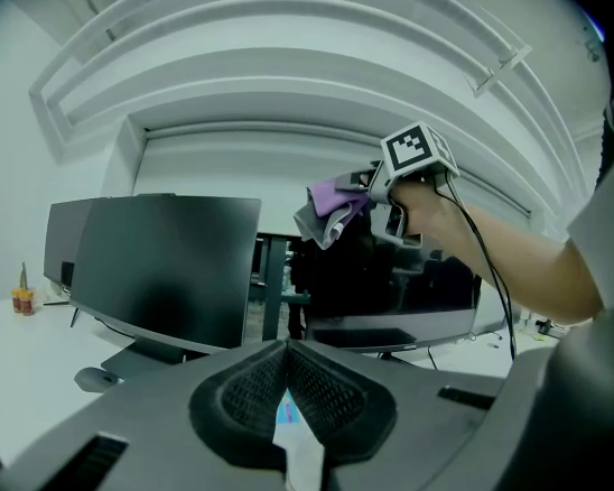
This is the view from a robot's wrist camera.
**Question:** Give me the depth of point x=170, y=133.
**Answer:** 75.1 cm

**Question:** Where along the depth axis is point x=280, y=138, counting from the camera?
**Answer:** 84.4 cm

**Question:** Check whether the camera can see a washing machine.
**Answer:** no

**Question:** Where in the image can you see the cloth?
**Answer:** x=326, y=207

